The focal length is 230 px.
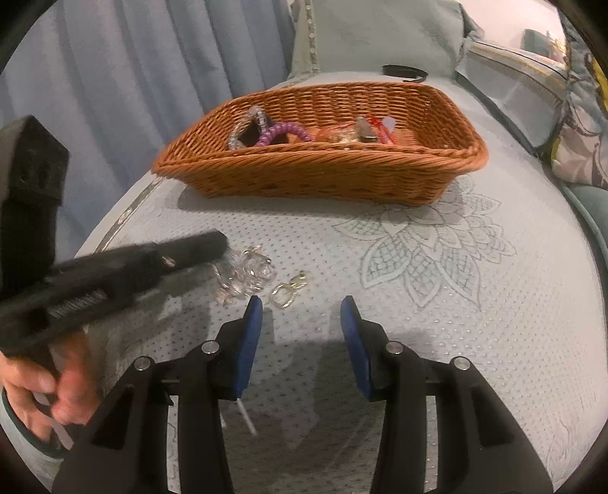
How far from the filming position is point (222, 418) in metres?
0.10

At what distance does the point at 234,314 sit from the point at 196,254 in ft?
0.15

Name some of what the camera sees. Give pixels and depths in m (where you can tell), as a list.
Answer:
- black strap (403, 71): 0.638 m
- clear crystal bracelet (247, 276)
- small gold earring (287, 291): 0.143 m
- brown wicker basket (327, 179): 0.163 m

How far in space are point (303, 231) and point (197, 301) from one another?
3.64 inches

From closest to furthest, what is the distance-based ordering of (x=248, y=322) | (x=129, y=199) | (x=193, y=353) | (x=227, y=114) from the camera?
(x=193, y=353), (x=248, y=322), (x=227, y=114), (x=129, y=199)

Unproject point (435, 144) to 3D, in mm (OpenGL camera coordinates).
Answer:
(124, 96, -180)

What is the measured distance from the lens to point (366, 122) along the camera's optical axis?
189 millimetres

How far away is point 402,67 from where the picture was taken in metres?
0.67

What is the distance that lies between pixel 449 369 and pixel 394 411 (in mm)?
30

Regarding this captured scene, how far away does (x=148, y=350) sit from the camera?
0.426ft

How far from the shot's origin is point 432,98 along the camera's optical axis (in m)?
0.19

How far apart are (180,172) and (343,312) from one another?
0.16 m

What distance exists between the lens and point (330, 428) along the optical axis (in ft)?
0.29

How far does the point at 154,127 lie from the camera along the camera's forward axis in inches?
17.20

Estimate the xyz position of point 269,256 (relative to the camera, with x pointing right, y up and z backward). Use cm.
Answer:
(-2.4, -0.7, -16.4)

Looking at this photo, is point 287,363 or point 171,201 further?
point 171,201

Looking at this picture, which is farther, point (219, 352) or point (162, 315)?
point (162, 315)

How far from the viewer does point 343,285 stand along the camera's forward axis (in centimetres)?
13.9
